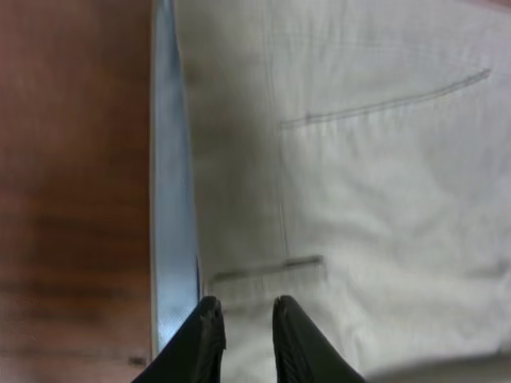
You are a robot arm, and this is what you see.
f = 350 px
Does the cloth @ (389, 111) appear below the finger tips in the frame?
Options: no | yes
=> no
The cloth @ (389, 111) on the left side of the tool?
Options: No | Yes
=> No
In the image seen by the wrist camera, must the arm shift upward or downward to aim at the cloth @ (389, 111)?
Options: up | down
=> up
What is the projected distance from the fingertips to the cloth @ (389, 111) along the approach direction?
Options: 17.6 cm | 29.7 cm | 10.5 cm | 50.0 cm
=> 10.5 cm
